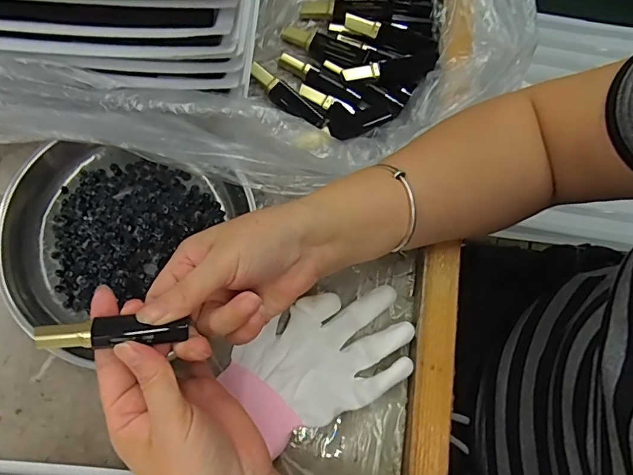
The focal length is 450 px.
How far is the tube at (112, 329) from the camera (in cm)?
25.7
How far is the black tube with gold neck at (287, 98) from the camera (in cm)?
40.6
